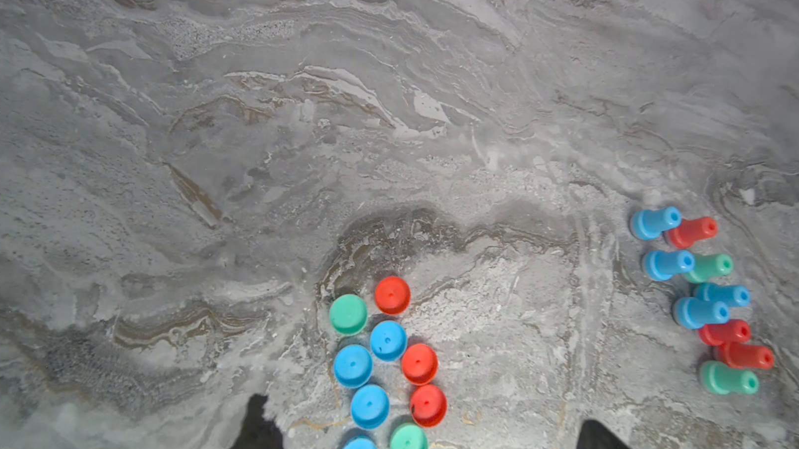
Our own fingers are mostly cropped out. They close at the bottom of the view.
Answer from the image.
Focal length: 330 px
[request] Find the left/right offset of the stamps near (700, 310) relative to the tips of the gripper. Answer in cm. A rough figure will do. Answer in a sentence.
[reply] To line the gripper up with the stamps near (700, 310), it needs to move 23 centimetres to the right.
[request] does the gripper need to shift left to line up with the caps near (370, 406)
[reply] Yes.
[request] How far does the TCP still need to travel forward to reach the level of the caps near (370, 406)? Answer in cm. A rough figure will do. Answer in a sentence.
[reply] The forward offset of the caps near (370, 406) from the gripper's fingertips along the tool axis is 10 centimetres.
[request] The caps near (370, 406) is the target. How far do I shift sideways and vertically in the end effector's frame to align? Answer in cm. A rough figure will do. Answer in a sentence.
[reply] The sideways and vertical offset from the gripper's axis to the caps near (370, 406) is 4 centimetres to the left and 10 centimetres down.
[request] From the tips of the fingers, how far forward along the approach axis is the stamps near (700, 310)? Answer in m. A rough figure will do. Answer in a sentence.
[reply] Moving straight along its axis, the tool tip reaches the level of the stamps near (700, 310) after 0.17 metres.
